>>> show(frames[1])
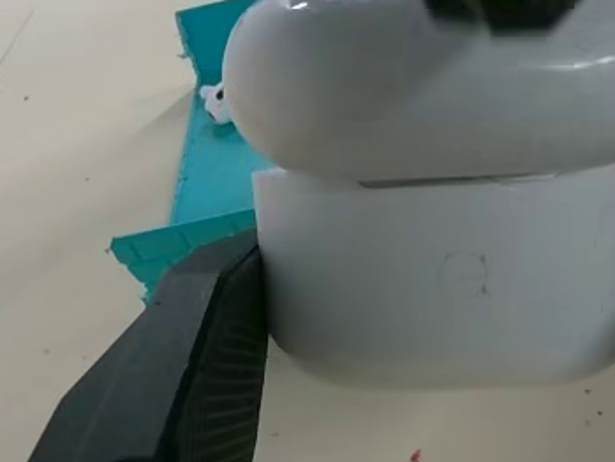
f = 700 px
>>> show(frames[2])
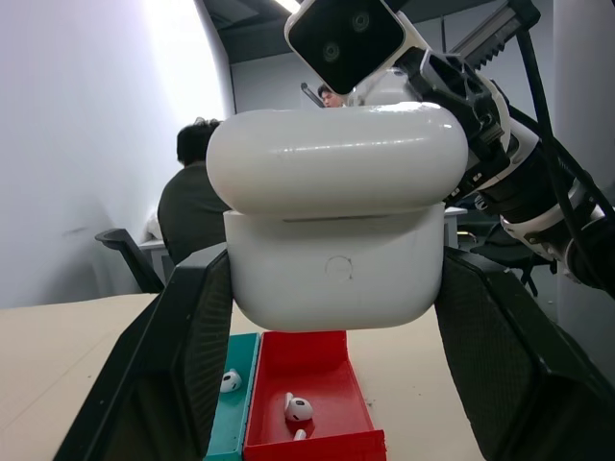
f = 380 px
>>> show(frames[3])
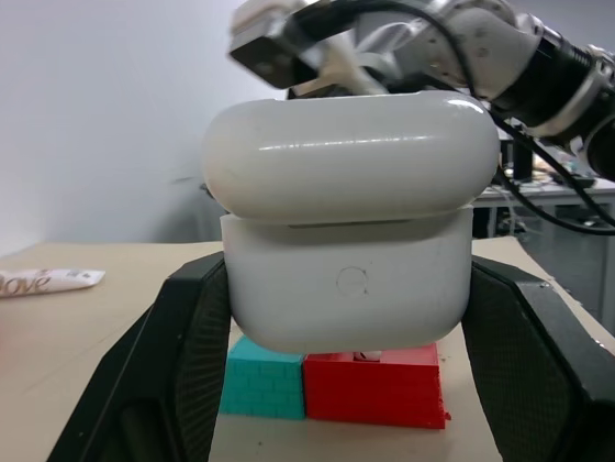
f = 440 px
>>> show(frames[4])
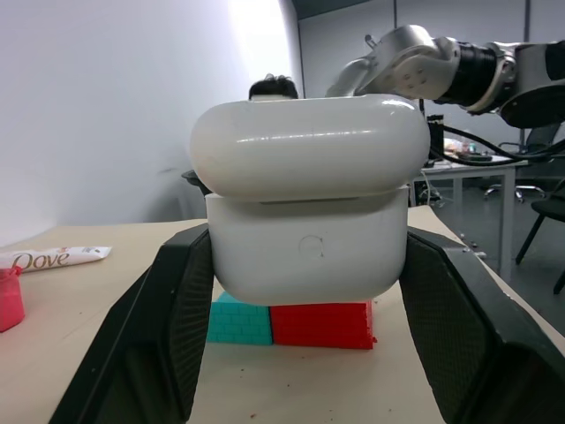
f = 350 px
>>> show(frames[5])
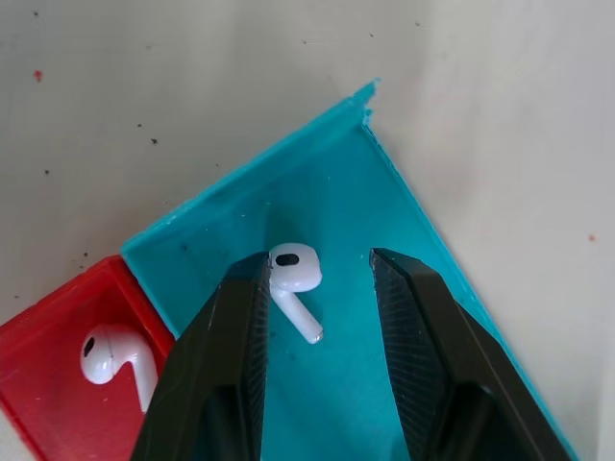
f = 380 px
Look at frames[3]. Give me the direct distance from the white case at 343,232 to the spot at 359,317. ~1.7 cm
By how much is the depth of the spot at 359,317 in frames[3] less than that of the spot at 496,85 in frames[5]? 5.0 cm
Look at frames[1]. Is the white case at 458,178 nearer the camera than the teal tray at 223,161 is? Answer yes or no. yes
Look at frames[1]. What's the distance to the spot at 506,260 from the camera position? ~7.6 cm
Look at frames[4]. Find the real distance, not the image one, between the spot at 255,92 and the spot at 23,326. ~97.2 cm
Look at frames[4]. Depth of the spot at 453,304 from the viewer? ~6.7 cm
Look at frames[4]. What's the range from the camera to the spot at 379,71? ~32.7 cm
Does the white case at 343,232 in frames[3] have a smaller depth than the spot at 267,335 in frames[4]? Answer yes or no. yes
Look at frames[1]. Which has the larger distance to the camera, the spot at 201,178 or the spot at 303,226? the spot at 201,178
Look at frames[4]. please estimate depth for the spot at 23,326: ~36.6 cm
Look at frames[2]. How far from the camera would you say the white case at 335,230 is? ~8.5 cm
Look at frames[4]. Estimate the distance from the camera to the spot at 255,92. ~115.9 cm
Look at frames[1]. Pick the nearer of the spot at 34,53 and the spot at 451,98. the spot at 451,98
